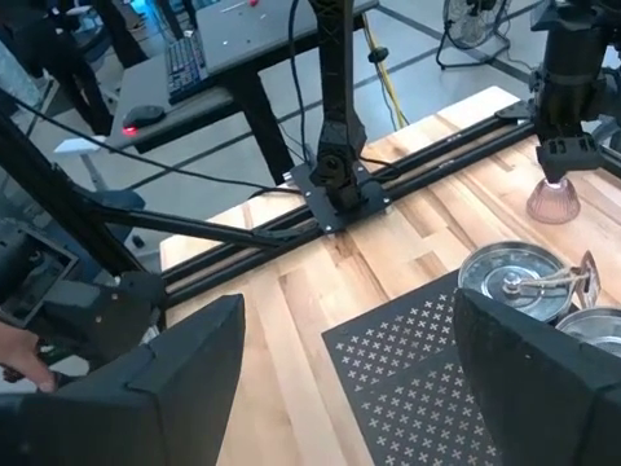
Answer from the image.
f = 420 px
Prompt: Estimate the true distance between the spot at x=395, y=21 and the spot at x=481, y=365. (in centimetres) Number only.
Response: 386.5

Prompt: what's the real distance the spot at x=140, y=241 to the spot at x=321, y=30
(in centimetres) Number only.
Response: 208.2

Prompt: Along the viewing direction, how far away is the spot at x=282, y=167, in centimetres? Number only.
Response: 130.3

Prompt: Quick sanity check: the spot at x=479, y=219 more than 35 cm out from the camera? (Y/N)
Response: Y

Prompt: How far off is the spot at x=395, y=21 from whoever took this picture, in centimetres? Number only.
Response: 345.4

